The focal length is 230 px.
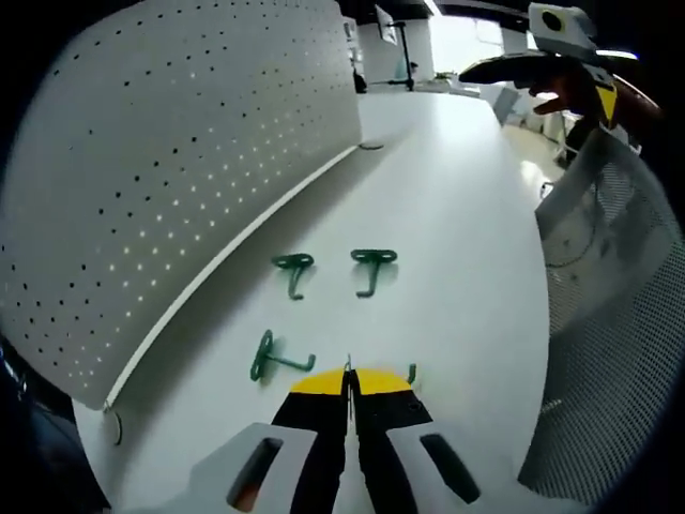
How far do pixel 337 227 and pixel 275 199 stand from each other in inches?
4.75

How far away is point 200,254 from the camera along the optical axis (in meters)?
0.239

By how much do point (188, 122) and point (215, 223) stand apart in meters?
0.130

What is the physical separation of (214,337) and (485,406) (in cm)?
24.4

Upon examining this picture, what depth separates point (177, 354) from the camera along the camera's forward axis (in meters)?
0.178

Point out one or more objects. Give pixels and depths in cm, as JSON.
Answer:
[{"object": "white perforated mounting panel", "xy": [161, 193], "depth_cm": 17.1}, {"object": "white table", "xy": [460, 213], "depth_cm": 26.1}]

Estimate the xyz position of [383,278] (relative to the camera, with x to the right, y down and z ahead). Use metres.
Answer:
(0.035, 0.016, 0.211)

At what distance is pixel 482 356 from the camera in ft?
0.470

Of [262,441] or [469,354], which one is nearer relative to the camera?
[262,441]

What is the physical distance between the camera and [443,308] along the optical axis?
0.179m

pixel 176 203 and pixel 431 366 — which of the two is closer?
pixel 431 366

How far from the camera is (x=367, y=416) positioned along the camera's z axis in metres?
0.062

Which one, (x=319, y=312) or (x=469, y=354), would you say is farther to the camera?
(x=319, y=312)

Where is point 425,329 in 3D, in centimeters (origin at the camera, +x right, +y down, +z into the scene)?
(6.4, 5.4, 17.0)

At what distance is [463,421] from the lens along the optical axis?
113mm

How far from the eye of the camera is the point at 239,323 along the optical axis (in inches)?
7.83

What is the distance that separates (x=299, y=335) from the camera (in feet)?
0.602

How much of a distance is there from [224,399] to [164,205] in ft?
0.659
